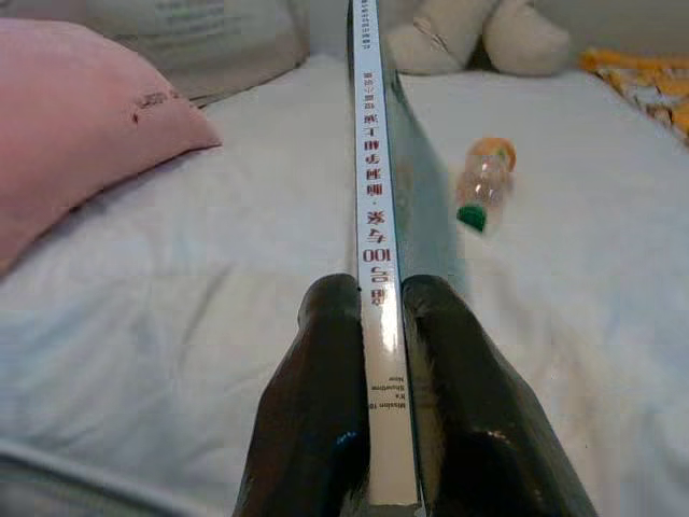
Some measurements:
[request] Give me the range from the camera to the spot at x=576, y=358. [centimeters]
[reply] Approximately 31.3 centimeters.
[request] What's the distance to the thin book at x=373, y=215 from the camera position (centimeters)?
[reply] That's 10.3 centimeters.
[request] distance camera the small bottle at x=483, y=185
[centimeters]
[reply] 50.2 centimeters from the camera.
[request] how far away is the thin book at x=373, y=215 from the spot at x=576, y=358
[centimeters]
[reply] Best guess: 27.6 centimeters.
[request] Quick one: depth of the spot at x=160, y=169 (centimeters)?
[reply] Depth: 58.6 centimeters.
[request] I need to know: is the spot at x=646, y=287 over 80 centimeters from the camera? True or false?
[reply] false
